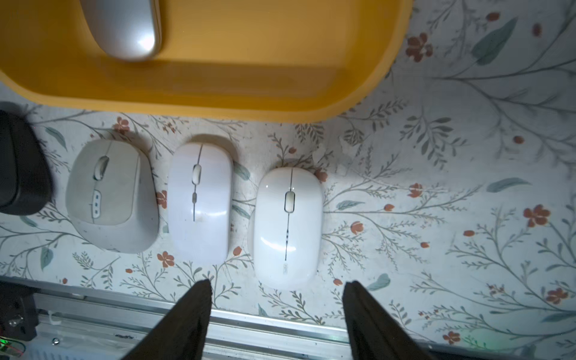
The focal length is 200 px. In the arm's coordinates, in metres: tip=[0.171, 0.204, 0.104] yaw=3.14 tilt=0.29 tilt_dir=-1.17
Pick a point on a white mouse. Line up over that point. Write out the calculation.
White mouse: pixel (289, 198)
Spot straight below the gripper: (290, 224)
Gap right in the picture ≈ -0.002 m
Gap up in the picture ≈ 0.020 m
Picture right, in the arm's axes = (cos(yaw), sin(yaw)) = (cos(3.14), sin(3.14)) = (-1.000, 0.002)
Picture up, in the arm's axes = (-sin(yaw), cos(yaw)) = (-0.002, -1.000)
Move = gap right × picture right + gap up × picture up = -0.002 × (-1.000, 0.002) + 0.020 × (-0.002, -1.000) = (0.002, -0.020) m
Target = tip + move = (0.171, 0.204) + (0.002, -0.020) = (0.173, 0.184) m
Length of the move = √(0.002² + (-0.020)²) = 0.02010 m
Lined up before the move (within 0.02 m)? 0.02010 ≥ 0.02, so no
